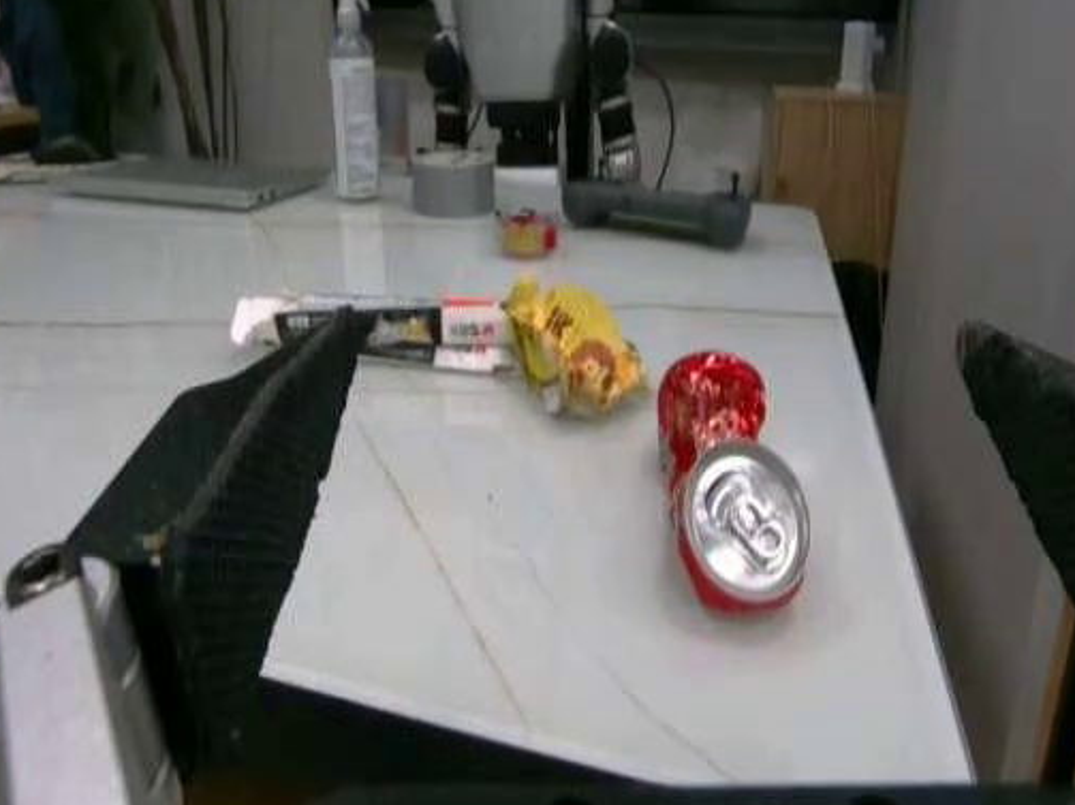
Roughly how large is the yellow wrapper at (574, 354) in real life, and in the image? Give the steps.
Physical span ≈ 9.7 cm
Endpoints: (526, 279), (609, 408)
Span in pixels = sqrt((609 - 526)^2 + (408 - 279)^2) = 153 px
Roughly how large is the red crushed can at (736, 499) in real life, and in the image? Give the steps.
Physical span ≈ 11.2 cm
Endpoints: (708, 354), (758, 610)
Span in pixels = sqrt((758 - 708)^2 + (610 - 354)^2) = 261 px
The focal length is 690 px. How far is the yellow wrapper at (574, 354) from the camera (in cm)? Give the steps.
Distance from the camera = focal length * physical span / span in pixels = 690 * 9.7 / 153 = 43.7 cm
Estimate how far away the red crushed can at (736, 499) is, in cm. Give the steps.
Distance from the camera = focal length * physical span / span in pixels = 690 * 11.2 / 261 = 29.6 cm
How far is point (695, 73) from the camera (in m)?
2.452
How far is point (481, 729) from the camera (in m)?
0.241
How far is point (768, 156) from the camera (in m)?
2.283
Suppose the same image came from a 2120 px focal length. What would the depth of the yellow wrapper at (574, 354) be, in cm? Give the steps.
Distance from the camera = focal length * physical span / span in pixels = 2120 * 9.7 / 153 = 134.4 cm
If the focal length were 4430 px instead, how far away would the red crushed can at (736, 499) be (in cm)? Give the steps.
Distance from the camera = focal length * physical span / span in pixels = 4430 * 11.2 / 261 = 190.1 cm
